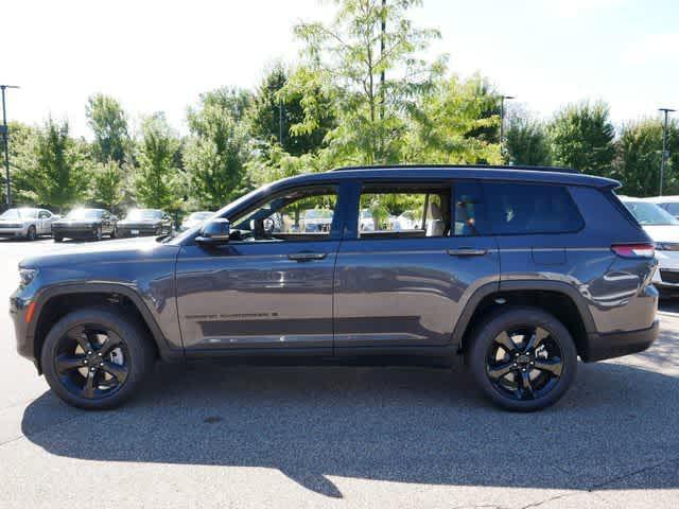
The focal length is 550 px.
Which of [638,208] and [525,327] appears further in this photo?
[638,208]

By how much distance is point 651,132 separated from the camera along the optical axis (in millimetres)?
39406

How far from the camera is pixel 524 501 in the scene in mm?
2881

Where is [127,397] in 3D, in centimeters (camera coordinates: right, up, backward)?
(-161, -109, -416)

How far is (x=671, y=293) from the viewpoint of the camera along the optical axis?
847cm

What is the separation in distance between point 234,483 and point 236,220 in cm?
195

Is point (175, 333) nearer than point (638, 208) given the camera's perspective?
Yes

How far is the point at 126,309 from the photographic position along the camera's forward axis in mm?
4262

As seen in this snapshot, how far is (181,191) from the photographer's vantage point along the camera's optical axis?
32781 mm

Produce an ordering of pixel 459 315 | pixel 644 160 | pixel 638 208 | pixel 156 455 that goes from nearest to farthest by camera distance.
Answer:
pixel 156 455
pixel 459 315
pixel 638 208
pixel 644 160

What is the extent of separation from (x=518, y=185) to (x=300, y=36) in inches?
228

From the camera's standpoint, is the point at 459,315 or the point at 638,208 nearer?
the point at 459,315

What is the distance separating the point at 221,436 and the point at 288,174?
6026 mm

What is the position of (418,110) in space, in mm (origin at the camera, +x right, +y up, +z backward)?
(1258, 2289, -8711)

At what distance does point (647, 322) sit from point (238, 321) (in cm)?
310

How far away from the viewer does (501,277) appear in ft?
13.3

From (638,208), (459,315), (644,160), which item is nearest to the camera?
(459,315)

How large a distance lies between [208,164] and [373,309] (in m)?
26.5

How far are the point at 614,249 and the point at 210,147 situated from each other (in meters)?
26.9

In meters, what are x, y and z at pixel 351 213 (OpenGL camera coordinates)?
(0.09, 0.31, -4.18)

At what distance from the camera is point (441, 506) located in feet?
9.27

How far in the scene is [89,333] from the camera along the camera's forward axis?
4.20 meters

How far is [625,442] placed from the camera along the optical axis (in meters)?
3.60
